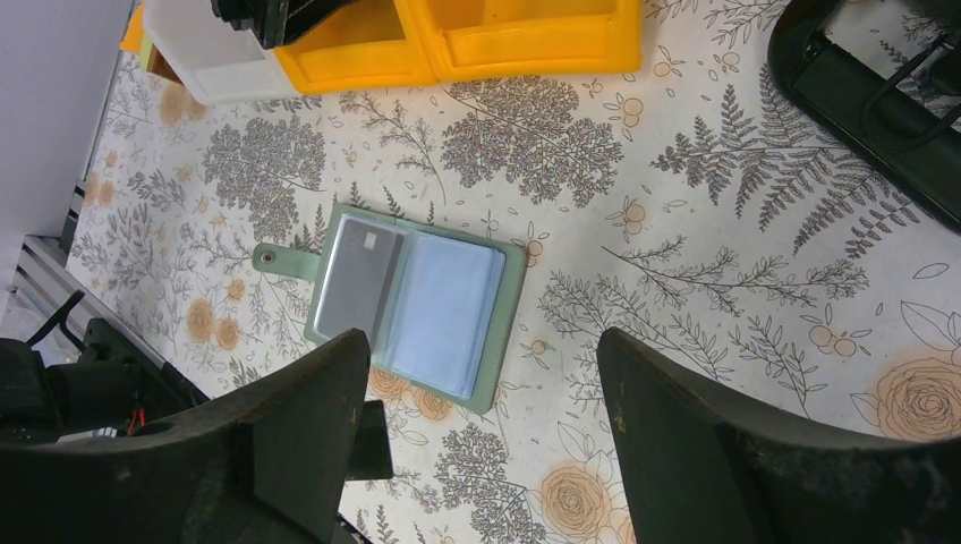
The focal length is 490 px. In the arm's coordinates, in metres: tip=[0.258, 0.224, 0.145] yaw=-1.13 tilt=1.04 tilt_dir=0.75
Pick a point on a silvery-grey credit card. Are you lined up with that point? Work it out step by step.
Silvery-grey credit card: at (368, 244)
Spot straight below the gripper: (603, 329)
Offset right in the image ≈ -0.159 m
Offset up in the image ≈ 0.059 m
Image right, in the arm's axes = (cos(yaw), sin(yaw)) = (cos(-1.13), sin(-1.13)) = (0.427, -0.904)
Image up, in the arm's axes = (-sin(yaw), cos(yaw)) = (0.904, 0.427)
Move = offset right · image right + offset up · image up = -0.159 · (0.427, -0.904) + 0.059 · (0.904, 0.427) = (-0.015, 0.169) m
Target = tip + move = (0.258, 0.224) + (-0.015, 0.169) = (0.243, 0.393) m
Length of the move = √((-0.015)² + 0.169²) = 0.170 m
Lined up (within 0.02 m)? 0.170 ≥ 0.02, so no
